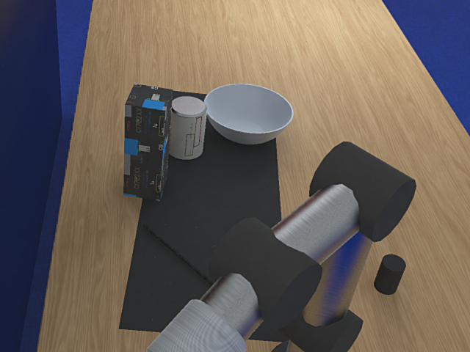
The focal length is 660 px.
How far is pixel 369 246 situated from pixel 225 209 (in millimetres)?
499

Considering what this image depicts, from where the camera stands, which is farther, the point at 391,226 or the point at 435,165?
the point at 435,165

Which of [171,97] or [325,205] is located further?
[171,97]

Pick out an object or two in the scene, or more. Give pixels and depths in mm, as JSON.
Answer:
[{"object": "cylinder", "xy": [389, 274], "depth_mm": 1070}, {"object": "can", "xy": [187, 127], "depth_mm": 1267}]

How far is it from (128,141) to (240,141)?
0.930 feet

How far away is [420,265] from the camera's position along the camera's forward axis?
3.814 ft

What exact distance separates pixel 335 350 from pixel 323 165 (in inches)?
10.26

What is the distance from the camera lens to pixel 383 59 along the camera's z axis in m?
1.772

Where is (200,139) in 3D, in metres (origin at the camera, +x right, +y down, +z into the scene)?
(-0.069, -0.072, 1.301)

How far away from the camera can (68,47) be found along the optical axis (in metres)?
2.936

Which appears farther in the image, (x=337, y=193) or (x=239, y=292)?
(x=337, y=193)

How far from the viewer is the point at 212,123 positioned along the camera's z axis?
1.349 metres

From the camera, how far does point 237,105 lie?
4.796ft

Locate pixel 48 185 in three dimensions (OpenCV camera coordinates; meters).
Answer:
(-0.614, 0.030, 2.168)

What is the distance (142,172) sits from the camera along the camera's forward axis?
1.178 meters

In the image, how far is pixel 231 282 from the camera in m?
0.642

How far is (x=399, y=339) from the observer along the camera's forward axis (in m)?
1.028

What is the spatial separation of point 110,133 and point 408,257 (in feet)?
2.109
